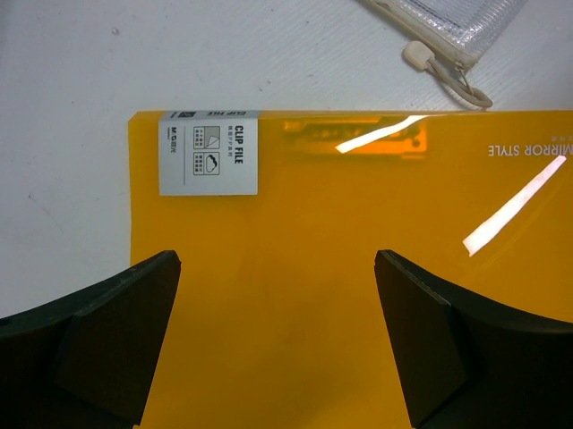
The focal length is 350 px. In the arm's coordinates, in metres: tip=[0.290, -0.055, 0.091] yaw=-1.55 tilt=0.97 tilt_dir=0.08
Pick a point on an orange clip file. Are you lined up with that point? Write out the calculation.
Orange clip file: pixel (358, 268)
Where the gripper would land, going straight down: (292, 253)
Offset right in the picture ≈ 0.044 m
Offset up in the picture ≈ -0.010 m
Picture right, in the arm's axes = (cos(yaw), sin(yaw)) = (cos(-1.55), sin(-1.55)) = (0.021, -1.000)
Picture up, in the arm's axes = (-sin(yaw), cos(yaw)) = (1.000, 0.021)
Move = offset right · picture right + offset up · picture up = 0.044 · (0.021, -1.000) + (-0.010) · (1.000, 0.021) = (-0.009, -0.044) m
New position = tip + move = (0.290, -0.055) + (-0.009, -0.044) = (0.281, -0.099) m
Length of the move = √((-0.009)² + (-0.044)²) = 0.045 m
Lined up (within 0.02 m)? 0.045 ≥ 0.02, so no
